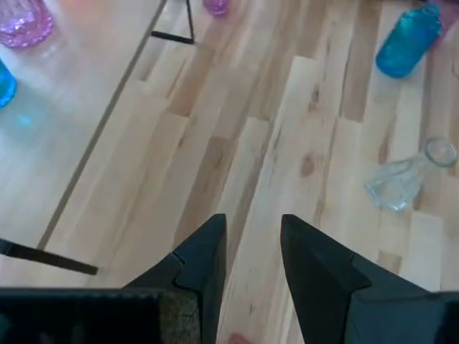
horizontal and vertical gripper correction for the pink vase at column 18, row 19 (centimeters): left by 24, then up by 10
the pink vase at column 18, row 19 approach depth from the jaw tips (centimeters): 27
